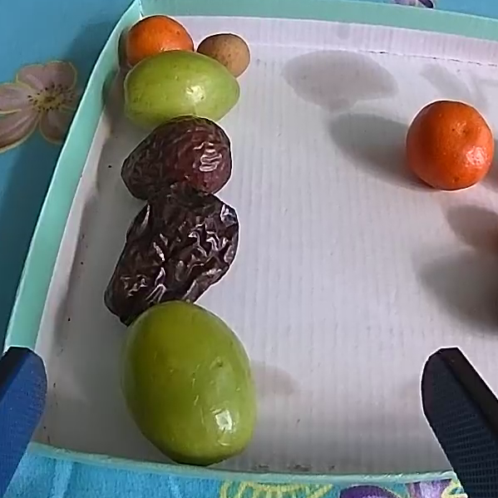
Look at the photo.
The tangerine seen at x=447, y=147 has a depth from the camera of 19 centimetres.
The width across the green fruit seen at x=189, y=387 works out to 4 centimetres.
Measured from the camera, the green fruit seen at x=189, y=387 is 13 centimetres away.
